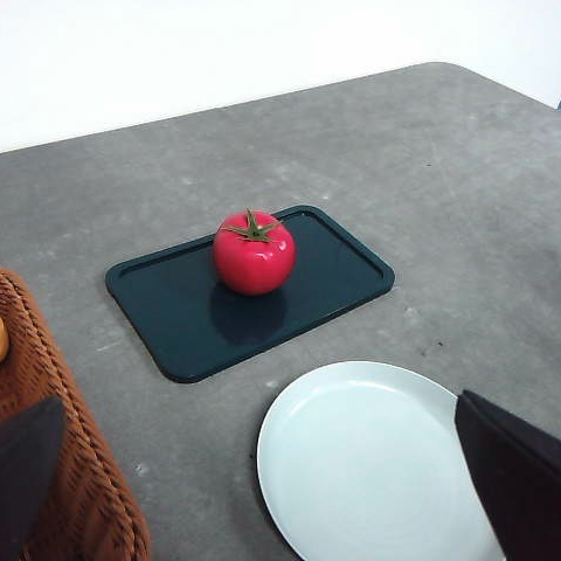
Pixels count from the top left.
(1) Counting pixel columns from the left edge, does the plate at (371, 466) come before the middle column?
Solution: no
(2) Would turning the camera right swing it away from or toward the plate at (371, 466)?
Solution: toward
